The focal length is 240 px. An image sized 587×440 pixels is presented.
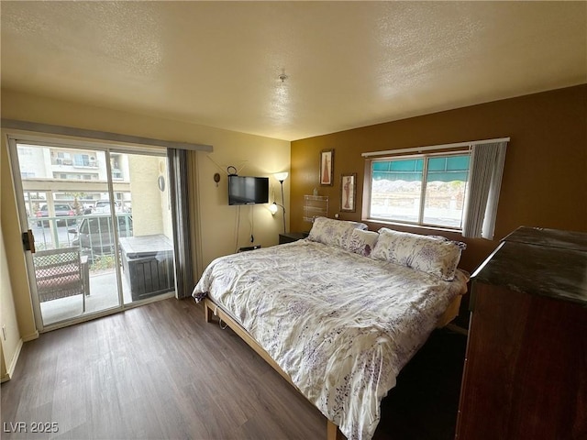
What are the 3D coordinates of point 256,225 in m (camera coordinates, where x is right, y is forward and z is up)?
(-0.65, 4.15, -0.09)

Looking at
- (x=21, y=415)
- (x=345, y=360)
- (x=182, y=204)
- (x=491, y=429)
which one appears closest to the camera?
(x=491, y=429)

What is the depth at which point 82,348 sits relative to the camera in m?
2.22

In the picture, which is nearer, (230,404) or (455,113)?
(230,404)

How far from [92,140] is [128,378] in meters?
2.35

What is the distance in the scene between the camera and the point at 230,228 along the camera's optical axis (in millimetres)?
3803

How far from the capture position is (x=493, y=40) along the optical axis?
54.1 inches

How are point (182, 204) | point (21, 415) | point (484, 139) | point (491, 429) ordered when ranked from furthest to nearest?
point (182, 204), point (484, 139), point (21, 415), point (491, 429)

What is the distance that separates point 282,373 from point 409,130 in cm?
292

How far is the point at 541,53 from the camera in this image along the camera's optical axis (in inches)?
59.0

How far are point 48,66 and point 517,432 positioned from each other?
10.0 feet

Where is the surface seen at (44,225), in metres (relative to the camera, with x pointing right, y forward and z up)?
(-2.57, 2.43, -0.05)

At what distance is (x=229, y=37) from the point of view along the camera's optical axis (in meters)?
1.37

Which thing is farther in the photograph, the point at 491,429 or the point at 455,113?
the point at 455,113

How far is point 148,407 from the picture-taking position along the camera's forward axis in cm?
164

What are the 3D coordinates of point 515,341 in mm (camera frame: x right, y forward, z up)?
(564, 600, -310)

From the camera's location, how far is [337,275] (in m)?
2.29

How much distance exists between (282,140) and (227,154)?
1.16 meters

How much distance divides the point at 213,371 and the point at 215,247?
1.95 meters

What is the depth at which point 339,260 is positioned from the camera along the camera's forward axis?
275 centimetres

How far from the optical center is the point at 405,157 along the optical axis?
2977mm

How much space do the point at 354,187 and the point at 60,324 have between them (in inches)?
153

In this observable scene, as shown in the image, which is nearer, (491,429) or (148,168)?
(491,429)
